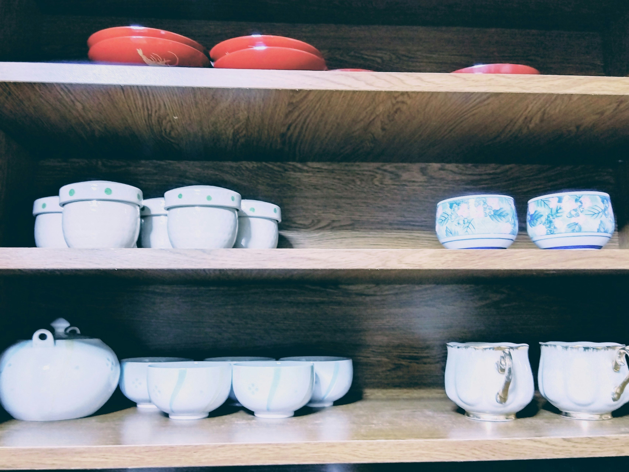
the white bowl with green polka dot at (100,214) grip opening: 76mm
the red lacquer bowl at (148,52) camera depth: 694mm
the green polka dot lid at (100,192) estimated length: 83mm
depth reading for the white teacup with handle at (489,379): 685mm
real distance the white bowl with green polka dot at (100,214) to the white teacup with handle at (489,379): 425mm
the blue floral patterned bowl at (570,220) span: 91mm
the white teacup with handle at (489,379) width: 83mm
